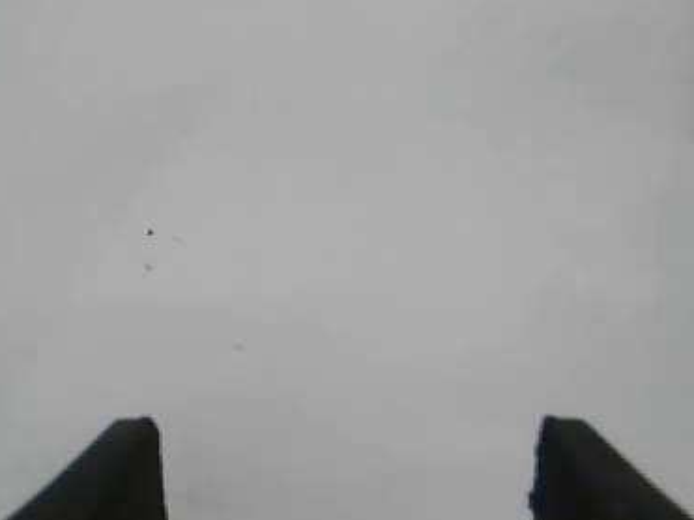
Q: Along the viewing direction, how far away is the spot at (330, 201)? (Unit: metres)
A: Around 0.444 metres
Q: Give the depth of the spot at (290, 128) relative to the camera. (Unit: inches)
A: Around 18.6 inches
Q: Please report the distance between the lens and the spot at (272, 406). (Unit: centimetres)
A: Around 38.3 centimetres
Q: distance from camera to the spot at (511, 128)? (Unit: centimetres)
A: Around 46.7 centimetres
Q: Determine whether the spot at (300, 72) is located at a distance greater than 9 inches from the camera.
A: Yes
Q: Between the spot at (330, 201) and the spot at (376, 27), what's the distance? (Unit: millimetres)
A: Around 121 millimetres
